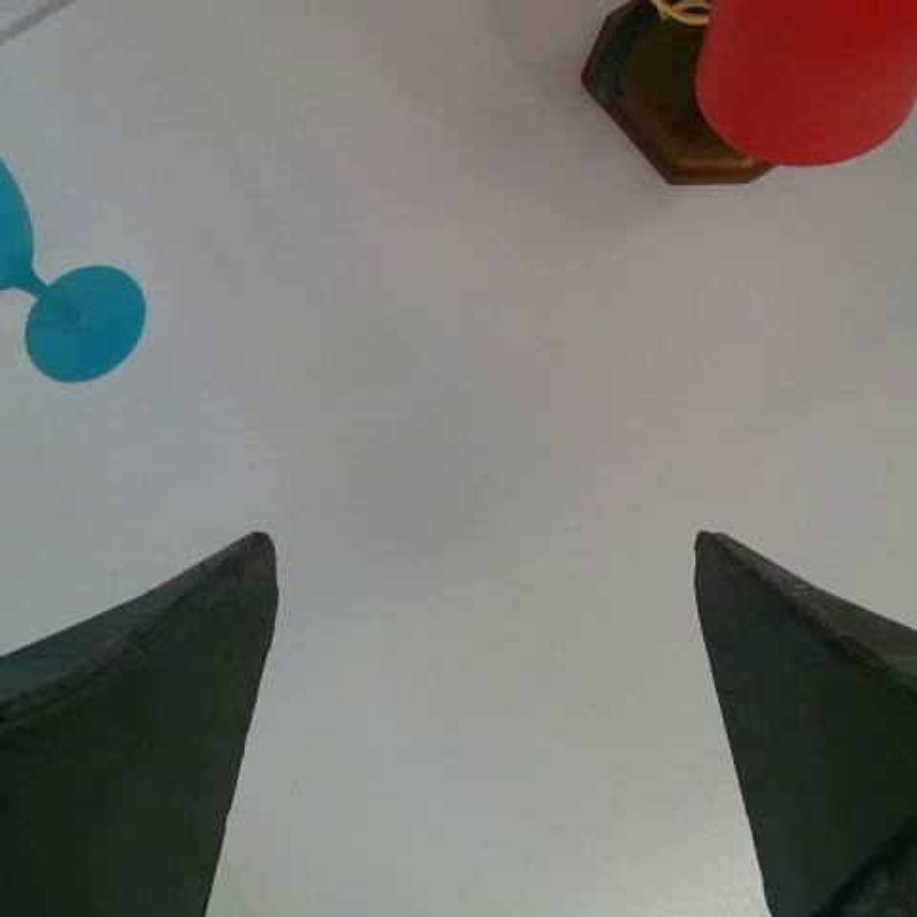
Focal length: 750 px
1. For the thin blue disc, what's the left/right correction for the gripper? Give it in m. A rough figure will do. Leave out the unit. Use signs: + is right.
-0.24
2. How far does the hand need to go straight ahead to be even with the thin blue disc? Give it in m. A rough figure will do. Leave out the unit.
0.24
